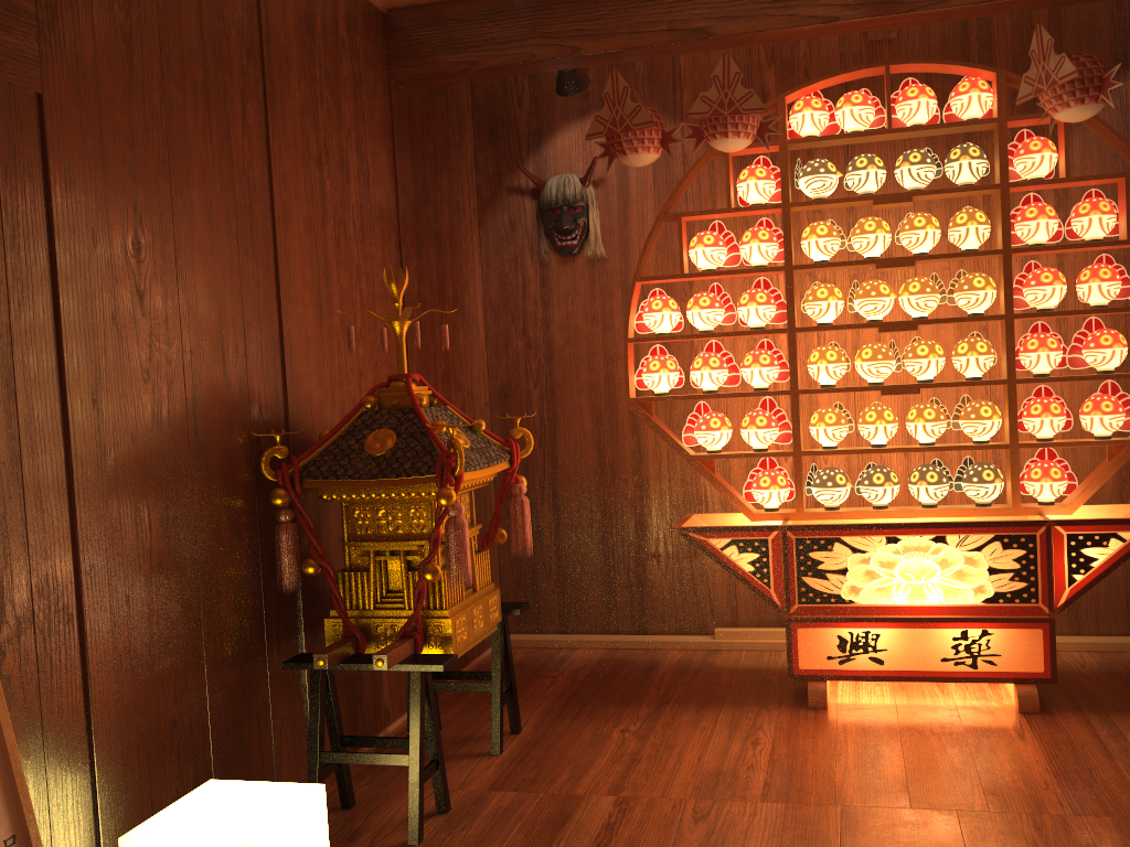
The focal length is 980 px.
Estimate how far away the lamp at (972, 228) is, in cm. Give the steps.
Edge pixels: (968, 205), (968, 250)
True span ≈ 15.5 cm
Span in pixels = 250 − 205 = 45 px
Distance = focal length × true span ÷ span in pixels = 980 × 15.5 ÷ 45 = 337.6 cm
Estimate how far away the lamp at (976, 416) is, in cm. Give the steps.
Edge pixels: (956, 404), (997, 432)
True span ≈ 17.2 cm
Span in pixels = √((997 − 956)² + (432 − 404)²) = 50 px
Distance = focal length × true span ÷ span in pixels = 980 × 17.2 ÷ 50 = 337.1 cm
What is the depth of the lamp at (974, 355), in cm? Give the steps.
Edge pixels: (958, 371), (988, 341)
True span ≈ 14.9 cm
Span in pixels = √((988 − 958)² + (371 − 341)²) = 42 px
Distance = focal length × true span ÷ span in pixels = 980 × 14.9 ÷ 42 = 347.7 cm
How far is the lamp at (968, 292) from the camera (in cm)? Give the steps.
Edge pixels: (946, 292), (997, 292)
True span ≈ 17.4 cm
Span in pixels = 997 − 946 = 51 px
Distance = focal length × true span ÷ span in pixels = 980 × 17.4 ÷ 51 = 334.4 cm
